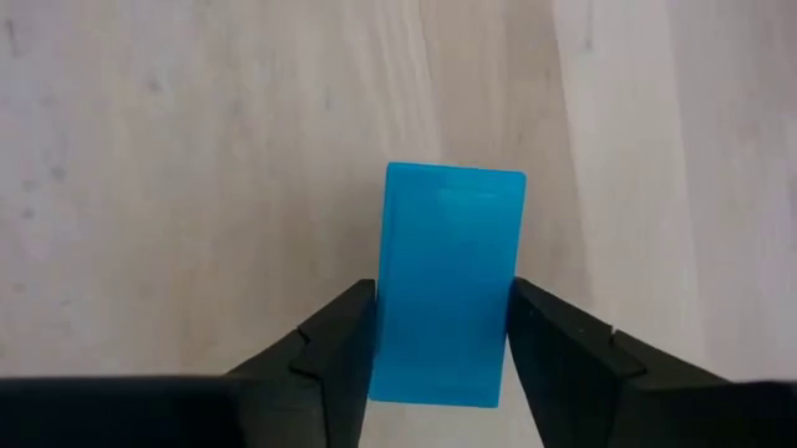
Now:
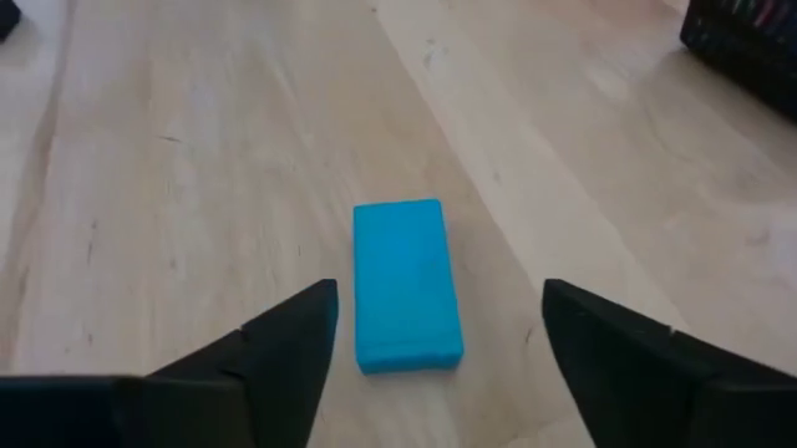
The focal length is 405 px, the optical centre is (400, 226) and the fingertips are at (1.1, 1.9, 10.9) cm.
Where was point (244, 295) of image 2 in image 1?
[256, 147]
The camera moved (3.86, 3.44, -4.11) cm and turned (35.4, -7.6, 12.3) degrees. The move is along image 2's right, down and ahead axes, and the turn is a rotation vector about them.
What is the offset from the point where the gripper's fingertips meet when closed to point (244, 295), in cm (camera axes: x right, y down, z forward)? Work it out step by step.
Same point in image 1: (256, 147)
Lens distortion: small
With the camera's turn undone = (256, 147) rotated by (-35.4, 7.6, -12.3) degrees = (319, 436)
Shift in y = 436 - 295 = 141 px
Pixels from centre = 436 - 226 = 210 px
Depth = (focal length * move down - pixels from centre * move ahead) / shift = (405 * 3.44 - 210 * (-4.11)) / 141 = (1393.2 - (-863.1)) / 141 = 2256.3 / 141 = 16.0 cm
Right of the camera = (x - centre x) * depth / focal length = (244 - 400) * 16.0 / 405 = -6.2 cm
Down from the camera = (y - centre y) * depth / focal length = (295 - 226) * 16.0 / 405 = 2.7 cm
Offset = (right, down, depth) - fingertips = (-6.2, 2.7, 16.0) - (1.1, 1.9, 10.9) = (-7.3, 0.8, 5.1) cm
Would the fingertips close on that exact spot? no
